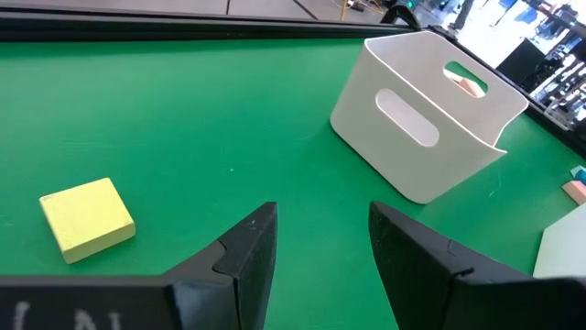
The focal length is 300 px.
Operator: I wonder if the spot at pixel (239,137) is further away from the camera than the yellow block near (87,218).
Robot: Yes.
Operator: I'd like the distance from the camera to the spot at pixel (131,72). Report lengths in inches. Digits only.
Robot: 9.3
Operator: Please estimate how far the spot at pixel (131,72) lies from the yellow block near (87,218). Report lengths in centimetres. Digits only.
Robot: 14.5
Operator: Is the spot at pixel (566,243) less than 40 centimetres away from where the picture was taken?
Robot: Yes.
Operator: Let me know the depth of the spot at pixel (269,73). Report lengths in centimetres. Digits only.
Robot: 31.5
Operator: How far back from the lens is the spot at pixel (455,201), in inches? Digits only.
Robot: 11.5
